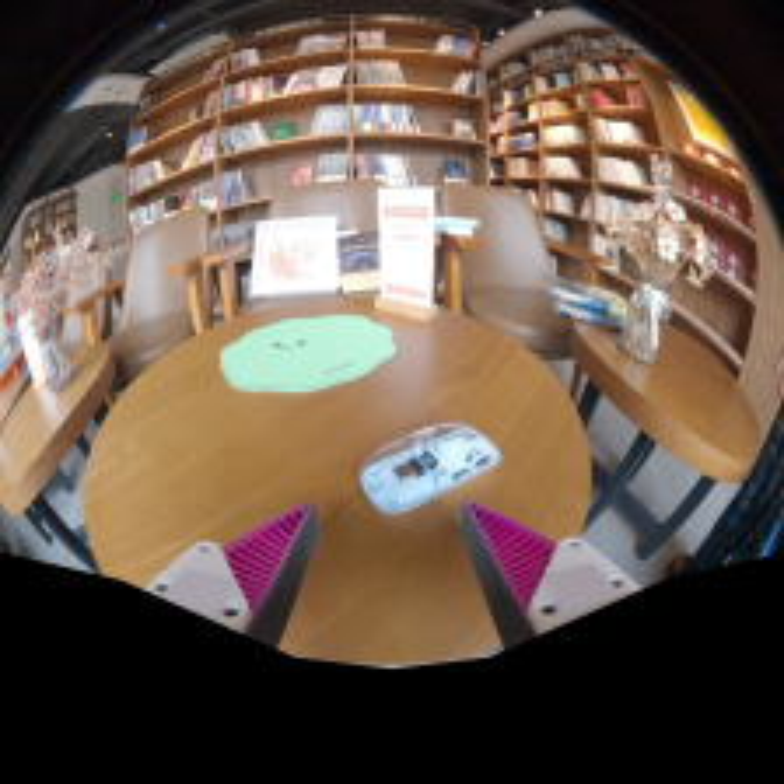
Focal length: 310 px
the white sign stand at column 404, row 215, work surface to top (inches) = 7.8
